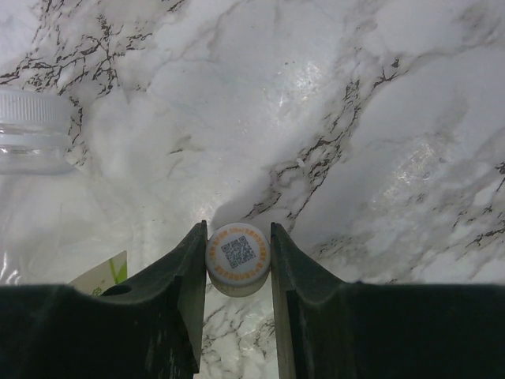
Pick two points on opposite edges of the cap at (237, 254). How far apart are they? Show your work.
Real size ≈ 3.2 cm
Edges: (237, 223), (237, 296)
Apparent size = 296 − 223 = 73 px
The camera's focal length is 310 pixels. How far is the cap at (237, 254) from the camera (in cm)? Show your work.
Distance = focal length × real size / apparent size = 310 × 3.2 / 73 = 13.6 cm
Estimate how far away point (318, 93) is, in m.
0.143
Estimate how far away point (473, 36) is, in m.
0.129
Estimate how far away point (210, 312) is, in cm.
16.8
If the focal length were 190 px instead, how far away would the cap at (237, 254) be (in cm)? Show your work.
Distance = focal length × real size / apparent size = 190 × 3.2 / 73 = 8.3 cm
